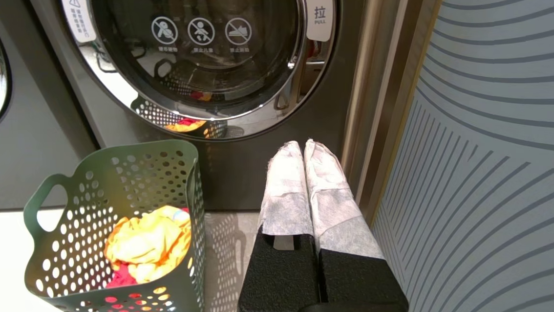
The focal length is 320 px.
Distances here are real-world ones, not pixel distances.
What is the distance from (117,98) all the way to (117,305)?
424 millimetres

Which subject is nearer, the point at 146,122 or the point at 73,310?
the point at 73,310

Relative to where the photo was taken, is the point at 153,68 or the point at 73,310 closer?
the point at 73,310

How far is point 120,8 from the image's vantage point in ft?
1.90

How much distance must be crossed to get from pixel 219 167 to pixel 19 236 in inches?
24.49

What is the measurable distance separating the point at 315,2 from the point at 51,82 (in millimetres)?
605

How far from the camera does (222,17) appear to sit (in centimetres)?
59.0

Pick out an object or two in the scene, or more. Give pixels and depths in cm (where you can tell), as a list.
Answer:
- laundry basket (177, 300): 54.4 cm
- ribbed panel (500, 158)

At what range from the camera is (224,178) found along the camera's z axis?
0.84 m

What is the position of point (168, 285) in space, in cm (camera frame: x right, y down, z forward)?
(-17.8, 21.1, 50.2)

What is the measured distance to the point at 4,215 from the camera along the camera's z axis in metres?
0.93

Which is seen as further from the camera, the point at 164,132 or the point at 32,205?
the point at 164,132

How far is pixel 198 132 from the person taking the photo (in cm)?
73.6

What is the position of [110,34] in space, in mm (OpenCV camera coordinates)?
(-322, -233, 605)

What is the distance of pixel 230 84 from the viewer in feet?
2.21

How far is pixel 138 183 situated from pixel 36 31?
38.4cm

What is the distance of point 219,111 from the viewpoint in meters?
0.71

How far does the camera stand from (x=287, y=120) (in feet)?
2.37
